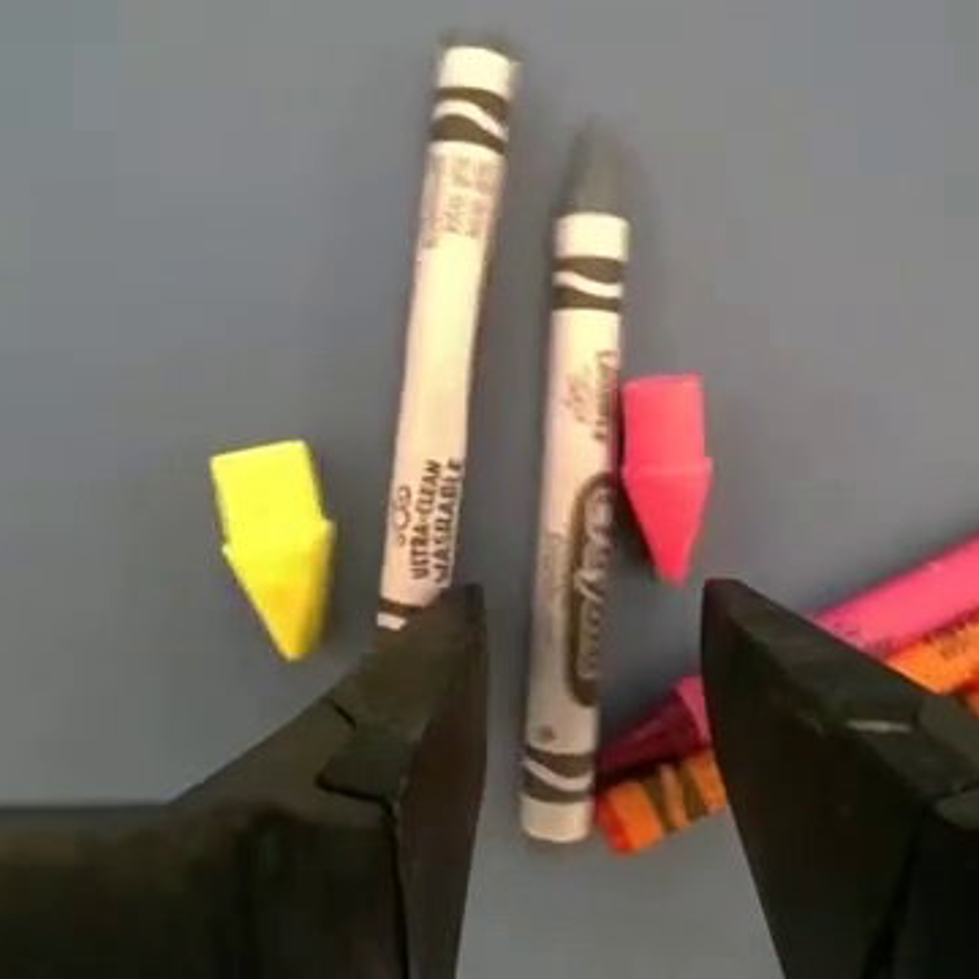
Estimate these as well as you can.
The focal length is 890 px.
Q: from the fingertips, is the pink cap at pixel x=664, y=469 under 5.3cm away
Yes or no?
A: Yes
